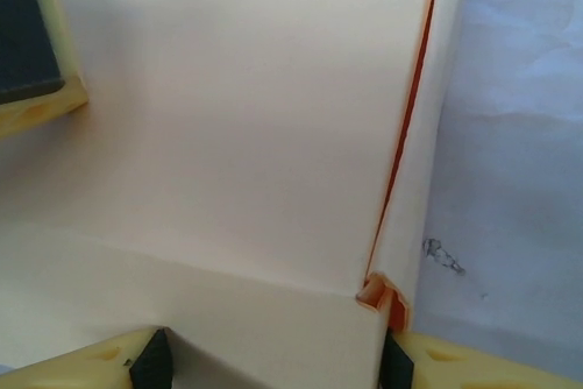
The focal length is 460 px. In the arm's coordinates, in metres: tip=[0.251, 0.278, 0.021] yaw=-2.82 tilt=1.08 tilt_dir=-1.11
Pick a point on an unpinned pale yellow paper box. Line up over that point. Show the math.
Unpinned pale yellow paper box: pixel (235, 188)
Spot straight below the gripper: (276, 355)
Gap right in the picture ≈ -0.003 m
Gap up in the picture ≈ 0.027 m
Picture right, in the arm's axes = (cos(yaw), sin(yaw)) = (cos(-2.82), sin(-2.82)) = (-0.949, -0.316)
Picture up, in the arm's axes = (-sin(yaw), cos(yaw)) = (0.316, -0.949)
Move = gap right × picture right + gap up × picture up = -0.003 × (-0.949, -0.316) + 0.027 × (0.316, -0.949) = (0.011, -0.025) m
Target = tip + move = (0.251, 0.278) + (0.011, -0.025) = (0.262, 0.253) m
Length of the move = √(0.011² + (-0.025)²) = 0.027 m
Lined up already (within 0.02 m)? 0.027 ≥ 0.02, so no
